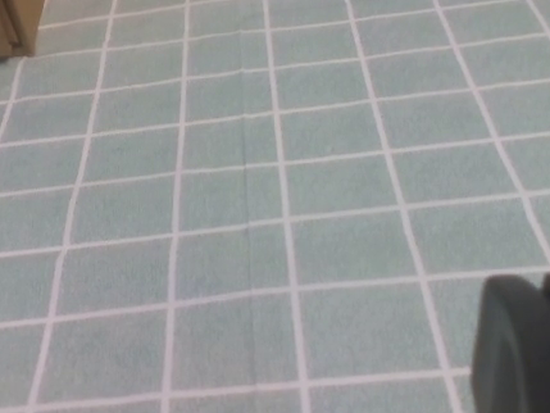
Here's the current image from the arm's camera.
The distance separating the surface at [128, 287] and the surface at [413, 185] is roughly 12.8 cm.
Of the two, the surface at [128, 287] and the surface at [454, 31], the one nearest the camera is the surface at [128, 287].
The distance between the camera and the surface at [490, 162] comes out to 34.1 cm.
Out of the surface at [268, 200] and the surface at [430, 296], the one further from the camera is the surface at [268, 200].
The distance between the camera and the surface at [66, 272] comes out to 31.6 cm.
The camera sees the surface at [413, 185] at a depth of 33.5 cm.
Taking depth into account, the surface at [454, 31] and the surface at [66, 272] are 24.4 cm apart.
